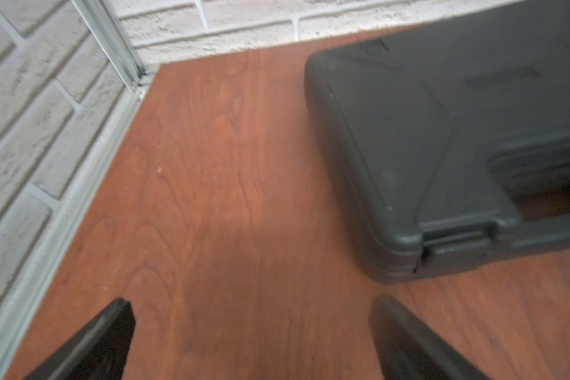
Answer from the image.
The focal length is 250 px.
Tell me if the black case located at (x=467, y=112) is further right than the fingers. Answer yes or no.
Yes
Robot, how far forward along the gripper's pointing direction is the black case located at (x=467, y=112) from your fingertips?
0.093 meters
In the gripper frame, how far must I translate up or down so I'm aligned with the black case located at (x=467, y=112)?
Up 0.041 meters
